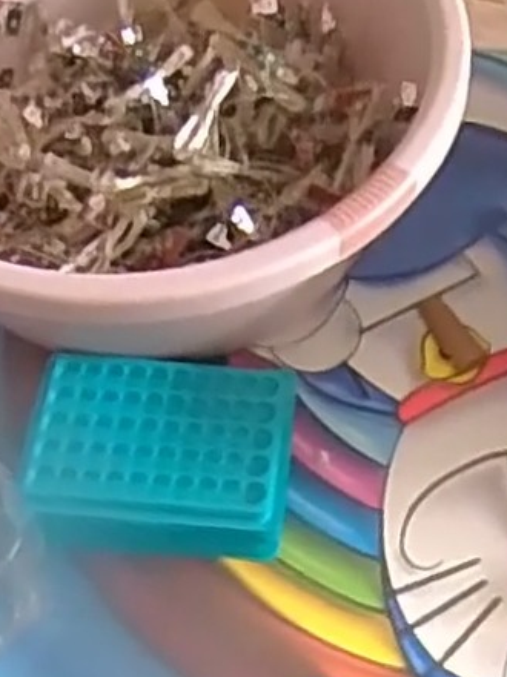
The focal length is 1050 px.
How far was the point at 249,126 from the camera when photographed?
0.593 meters

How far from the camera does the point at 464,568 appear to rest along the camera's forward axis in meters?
0.518

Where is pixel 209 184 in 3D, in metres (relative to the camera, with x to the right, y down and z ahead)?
(-0.023, -0.081, 0.572)

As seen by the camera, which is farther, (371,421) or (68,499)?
(371,421)

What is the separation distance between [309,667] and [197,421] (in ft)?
0.437

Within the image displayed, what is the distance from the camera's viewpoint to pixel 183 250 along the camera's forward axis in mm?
563

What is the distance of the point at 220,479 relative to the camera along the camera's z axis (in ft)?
1.686

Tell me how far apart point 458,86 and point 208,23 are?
0.188m

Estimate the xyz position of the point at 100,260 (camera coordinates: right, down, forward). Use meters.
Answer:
(-0.079, -0.040, 0.555)

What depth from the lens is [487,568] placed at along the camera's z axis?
20.37 inches

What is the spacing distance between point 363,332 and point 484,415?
0.278 feet

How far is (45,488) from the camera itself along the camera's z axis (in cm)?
51.2

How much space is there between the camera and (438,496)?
21.52 inches

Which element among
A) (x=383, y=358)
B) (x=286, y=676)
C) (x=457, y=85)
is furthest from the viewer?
(x=383, y=358)

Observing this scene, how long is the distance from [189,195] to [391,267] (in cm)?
13.3

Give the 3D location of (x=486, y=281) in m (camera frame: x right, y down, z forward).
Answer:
(0.137, -0.033, 0.625)

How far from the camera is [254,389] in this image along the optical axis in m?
0.537

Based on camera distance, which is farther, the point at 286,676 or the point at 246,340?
the point at 246,340

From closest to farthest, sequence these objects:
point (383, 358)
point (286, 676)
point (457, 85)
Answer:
point (286, 676)
point (457, 85)
point (383, 358)

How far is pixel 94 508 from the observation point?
511 mm

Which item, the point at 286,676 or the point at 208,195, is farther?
the point at 208,195

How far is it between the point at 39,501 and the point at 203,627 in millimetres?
101

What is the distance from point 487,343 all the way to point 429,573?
0.485 ft
